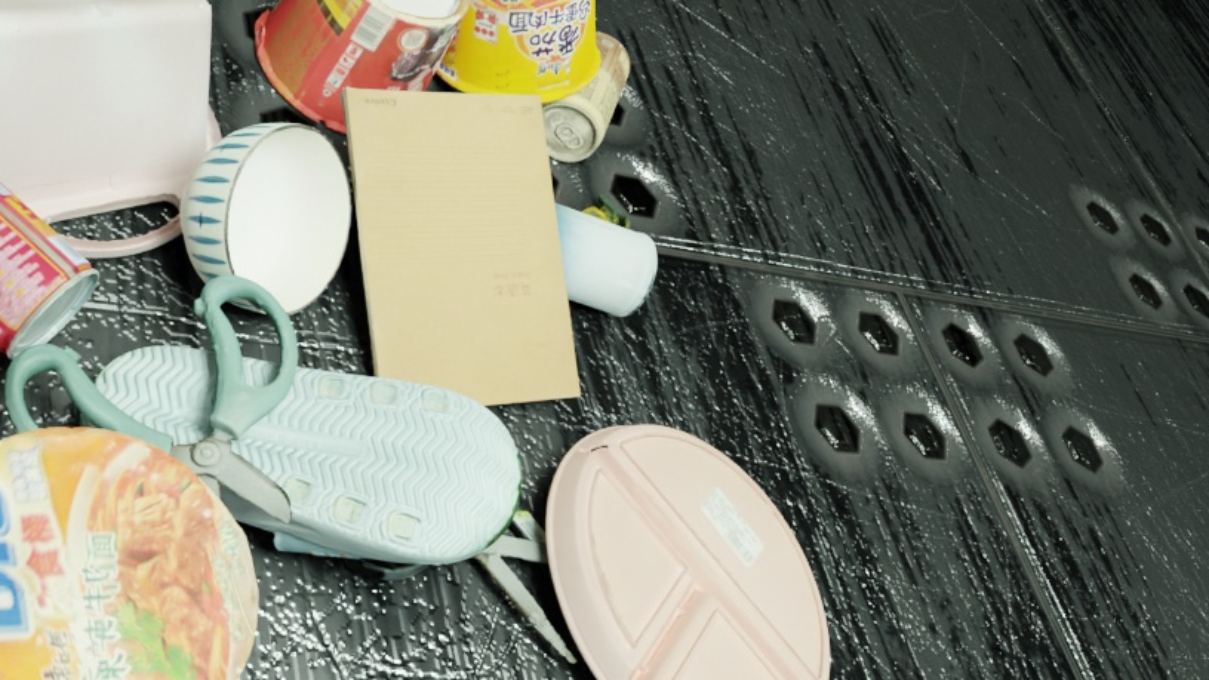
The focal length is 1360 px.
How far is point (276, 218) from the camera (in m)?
0.797
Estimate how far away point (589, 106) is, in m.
1.075
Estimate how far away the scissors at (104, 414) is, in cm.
70.7
